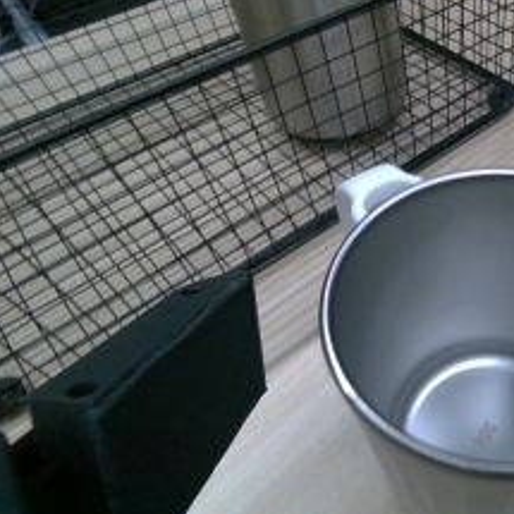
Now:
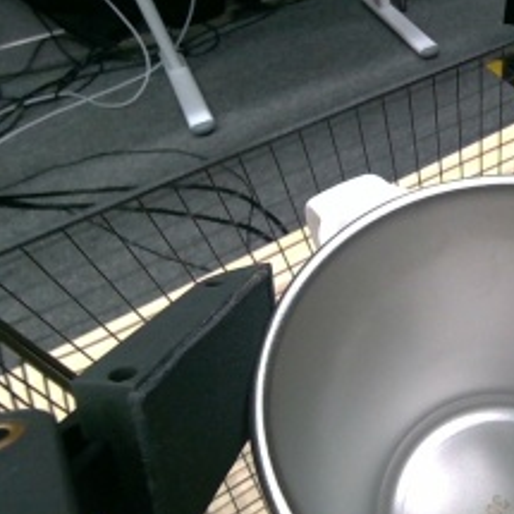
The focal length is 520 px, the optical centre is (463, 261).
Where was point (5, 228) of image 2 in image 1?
out of view
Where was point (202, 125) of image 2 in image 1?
hidden
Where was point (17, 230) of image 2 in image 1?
out of view
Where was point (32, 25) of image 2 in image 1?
out of view
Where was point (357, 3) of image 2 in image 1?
out of view
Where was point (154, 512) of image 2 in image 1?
on the gripper
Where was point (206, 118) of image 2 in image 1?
hidden
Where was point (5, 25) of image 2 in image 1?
out of view
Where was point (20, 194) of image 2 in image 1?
out of view
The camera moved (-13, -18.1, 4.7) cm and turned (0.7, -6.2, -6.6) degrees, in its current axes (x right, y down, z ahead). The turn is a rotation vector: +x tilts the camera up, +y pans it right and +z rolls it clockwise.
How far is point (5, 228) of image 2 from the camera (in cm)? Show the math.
In image 1: out of view, so can't triangulate
Estimated depth ≈ 129.1 cm
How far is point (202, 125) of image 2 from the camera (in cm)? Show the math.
In image 1: hidden, so can't triangulate
Estimated depth ≈ 149.9 cm
